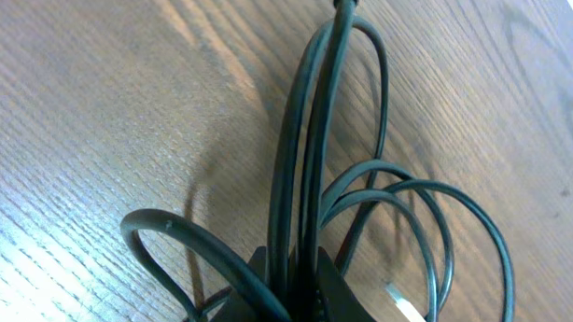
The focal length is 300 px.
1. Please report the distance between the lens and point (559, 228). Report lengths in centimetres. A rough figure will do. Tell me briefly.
Its depth is about 28cm.
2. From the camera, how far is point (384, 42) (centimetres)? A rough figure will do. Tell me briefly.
It's about 23cm away.
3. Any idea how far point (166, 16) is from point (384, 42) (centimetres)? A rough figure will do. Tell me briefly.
Just about 15cm.
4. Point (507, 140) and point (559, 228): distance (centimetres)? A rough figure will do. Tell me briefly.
Just about 10cm.
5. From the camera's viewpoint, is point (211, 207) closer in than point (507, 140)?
yep
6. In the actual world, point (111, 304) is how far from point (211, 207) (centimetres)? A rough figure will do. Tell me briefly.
Roughly 7cm in a straight line.
